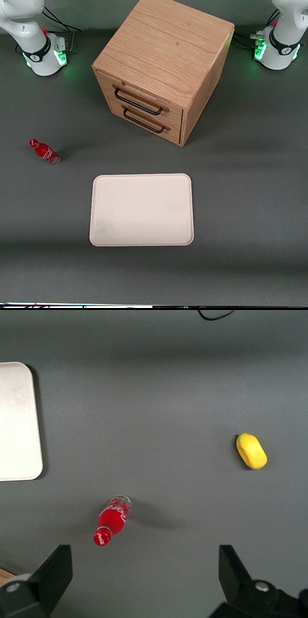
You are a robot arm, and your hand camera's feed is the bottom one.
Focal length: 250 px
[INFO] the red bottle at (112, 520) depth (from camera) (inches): 18.6
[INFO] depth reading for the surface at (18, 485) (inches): 24.1
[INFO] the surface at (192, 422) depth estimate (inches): 22.7
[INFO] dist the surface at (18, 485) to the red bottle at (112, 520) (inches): 11.5
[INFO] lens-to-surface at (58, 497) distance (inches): 24.1
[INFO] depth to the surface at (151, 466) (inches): 23.4
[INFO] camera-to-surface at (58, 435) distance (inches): 23.3
